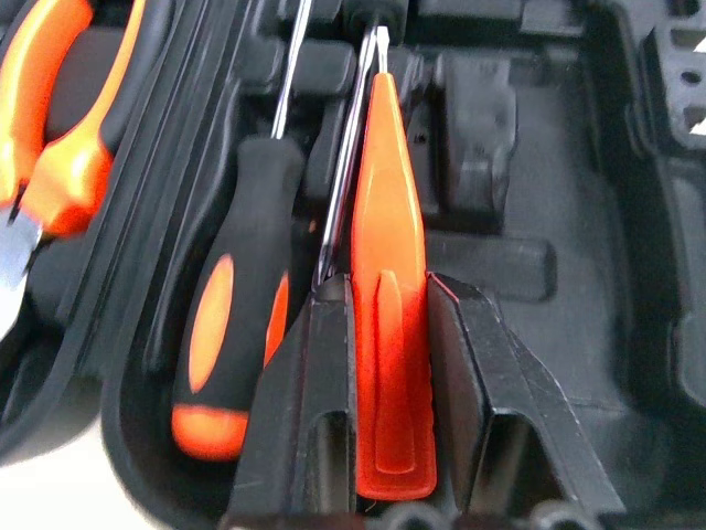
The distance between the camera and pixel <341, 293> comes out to 8.8 cm.
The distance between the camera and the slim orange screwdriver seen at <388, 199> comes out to 9.5 cm.
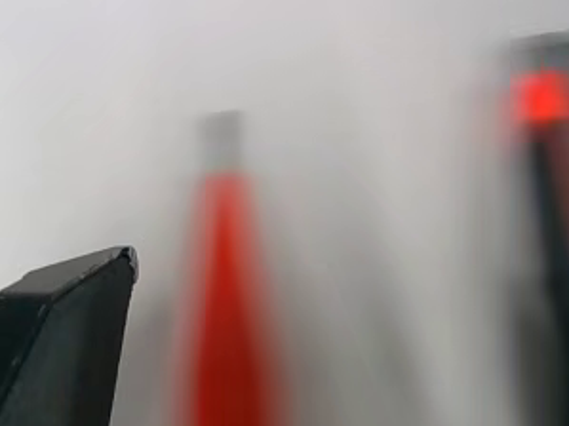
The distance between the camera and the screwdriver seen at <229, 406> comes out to 12.9 cm.
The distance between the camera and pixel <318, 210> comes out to 15.4 cm.
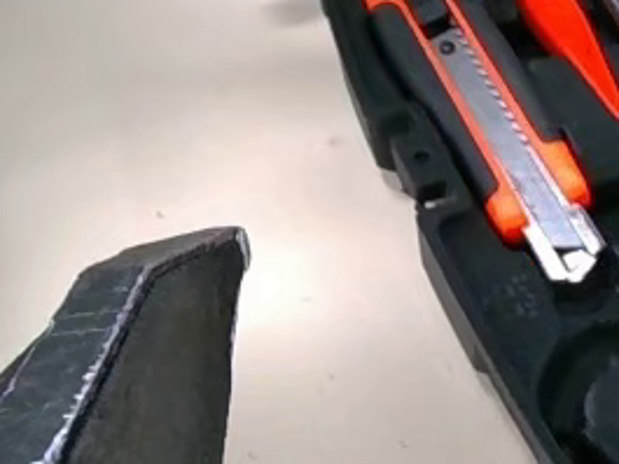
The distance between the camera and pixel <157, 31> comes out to 33.2 cm.
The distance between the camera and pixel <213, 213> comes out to 28.4 cm.
